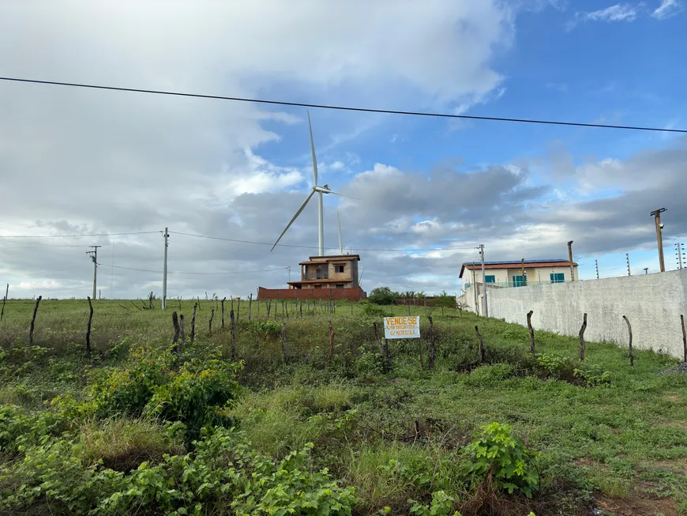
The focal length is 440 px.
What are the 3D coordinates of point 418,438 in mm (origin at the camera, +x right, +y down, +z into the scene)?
(1046, 2498, 6102)

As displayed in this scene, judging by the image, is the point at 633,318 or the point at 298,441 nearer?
the point at 298,441

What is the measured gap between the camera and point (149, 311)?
84.6 feet

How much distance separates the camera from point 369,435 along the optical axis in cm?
612

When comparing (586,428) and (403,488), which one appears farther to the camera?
(586,428)

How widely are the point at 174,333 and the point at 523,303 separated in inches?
779

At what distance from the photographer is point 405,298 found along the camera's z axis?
4325 cm

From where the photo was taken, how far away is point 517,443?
471 centimetres

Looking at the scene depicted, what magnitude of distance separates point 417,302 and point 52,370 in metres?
33.6

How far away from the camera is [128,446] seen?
4.72m

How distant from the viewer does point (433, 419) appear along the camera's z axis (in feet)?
22.8

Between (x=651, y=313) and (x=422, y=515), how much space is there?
44.9ft

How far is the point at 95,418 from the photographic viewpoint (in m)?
6.05

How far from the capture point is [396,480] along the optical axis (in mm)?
4473

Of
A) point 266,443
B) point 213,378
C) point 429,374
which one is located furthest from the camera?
point 429,374

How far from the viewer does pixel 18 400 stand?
8422 mm

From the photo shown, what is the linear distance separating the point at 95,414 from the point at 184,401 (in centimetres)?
118

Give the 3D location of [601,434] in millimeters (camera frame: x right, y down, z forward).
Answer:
(4099, 2800, 6992)

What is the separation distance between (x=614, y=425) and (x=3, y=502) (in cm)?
854

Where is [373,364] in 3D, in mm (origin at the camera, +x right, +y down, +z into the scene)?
(935, 3280, 13531)

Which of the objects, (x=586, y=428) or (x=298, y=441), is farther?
(x=586, y=428)

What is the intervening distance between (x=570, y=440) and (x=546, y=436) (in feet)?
1.12

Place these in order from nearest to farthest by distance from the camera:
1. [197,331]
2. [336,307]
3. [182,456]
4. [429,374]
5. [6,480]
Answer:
1. [6,480]
2. [182,456]
3. [429,374]
4. [197,331]
5. [336,307]
